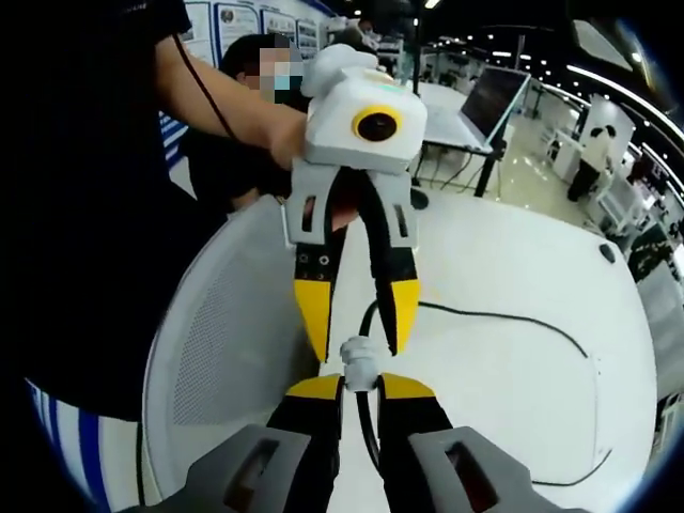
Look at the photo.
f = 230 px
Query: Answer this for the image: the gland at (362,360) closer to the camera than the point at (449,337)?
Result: yes
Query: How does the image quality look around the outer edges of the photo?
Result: The edges are dark and curved, with the strong distortion of a wide-angle lens.
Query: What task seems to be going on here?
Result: Handling a cable fitting with two grippers
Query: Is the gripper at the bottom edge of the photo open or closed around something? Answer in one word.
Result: Closed
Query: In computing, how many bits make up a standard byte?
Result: Eight bits
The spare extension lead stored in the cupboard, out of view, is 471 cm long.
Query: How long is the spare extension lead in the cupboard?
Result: The spare extension lead is 471 cm long.
